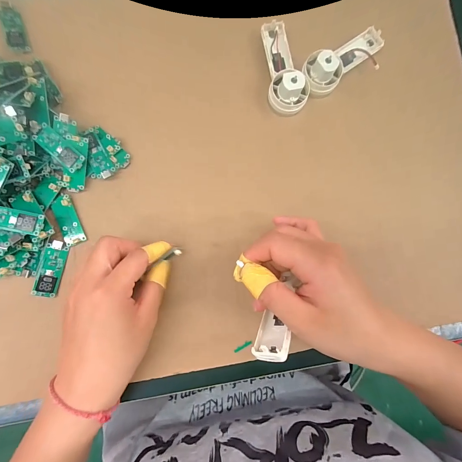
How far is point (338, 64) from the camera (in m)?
0.251
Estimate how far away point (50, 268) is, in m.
0.241
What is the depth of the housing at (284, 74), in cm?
26.7
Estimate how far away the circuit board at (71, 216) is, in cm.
24.9
